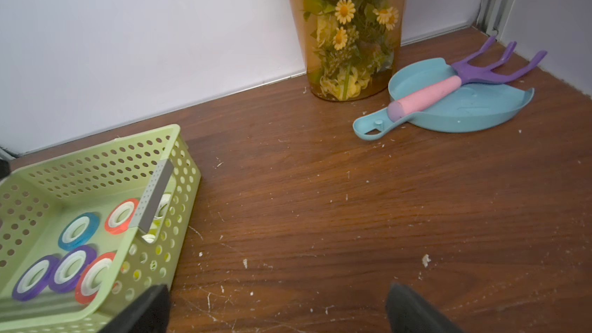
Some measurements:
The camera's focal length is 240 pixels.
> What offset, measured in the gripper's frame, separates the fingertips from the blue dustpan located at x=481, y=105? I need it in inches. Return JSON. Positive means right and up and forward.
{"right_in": 10.0, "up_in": 0.8, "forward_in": 9.1}
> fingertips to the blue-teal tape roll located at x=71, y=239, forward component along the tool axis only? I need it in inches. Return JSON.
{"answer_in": 7.9}
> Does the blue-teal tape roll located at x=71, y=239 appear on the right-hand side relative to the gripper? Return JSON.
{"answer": false}
